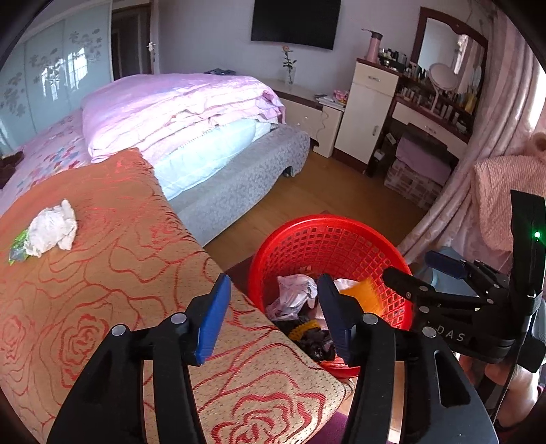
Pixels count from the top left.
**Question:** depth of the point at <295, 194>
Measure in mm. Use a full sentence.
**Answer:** The point at <295, 194> lies at roughly 1147mm from the camera.

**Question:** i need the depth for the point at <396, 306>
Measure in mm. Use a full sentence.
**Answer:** The point at <396, 306> lies at roughly 227mm from the camera.

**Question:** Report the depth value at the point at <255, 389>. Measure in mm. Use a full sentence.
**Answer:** Seen from the camera, the point at <255, 389> lies at a depth of 105mm.

